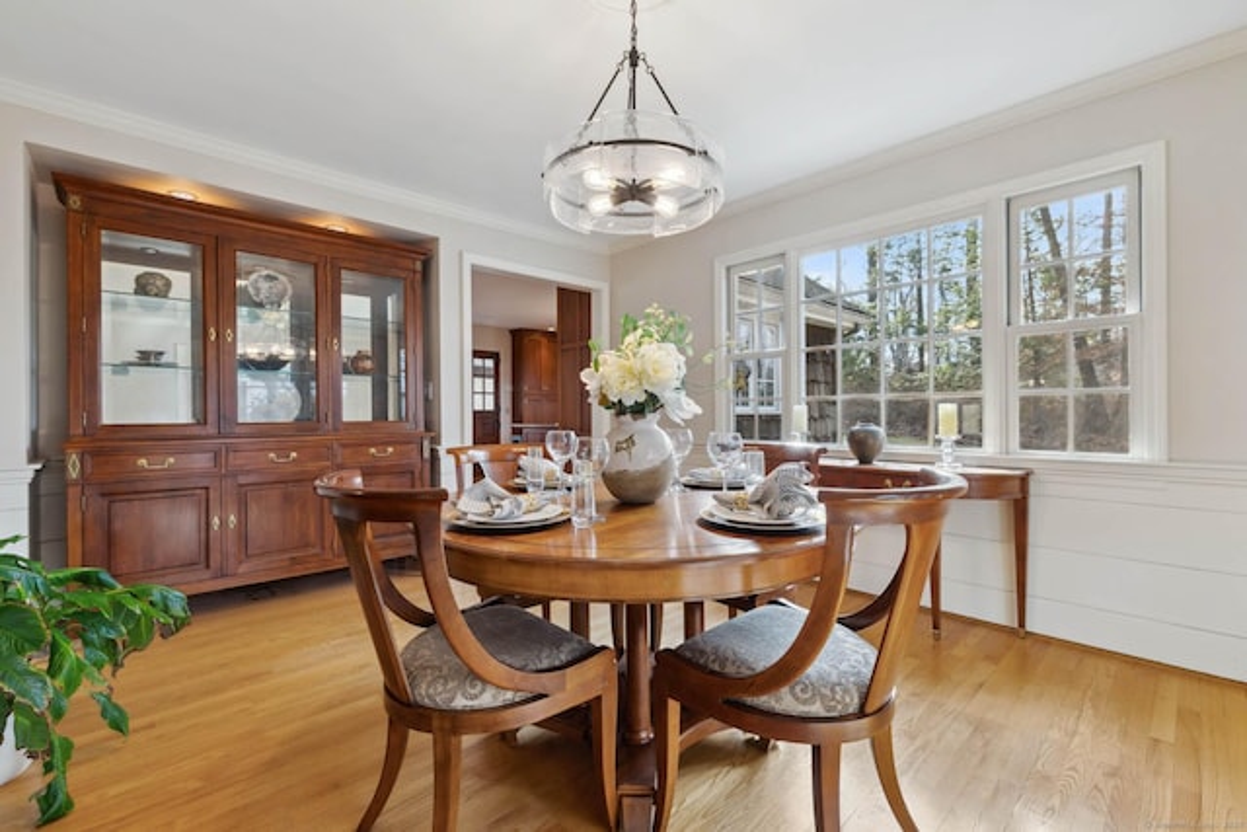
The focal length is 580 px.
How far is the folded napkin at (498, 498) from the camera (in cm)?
153.8
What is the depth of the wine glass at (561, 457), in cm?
175.8
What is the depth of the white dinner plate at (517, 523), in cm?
143.6
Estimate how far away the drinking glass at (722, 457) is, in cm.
184.1
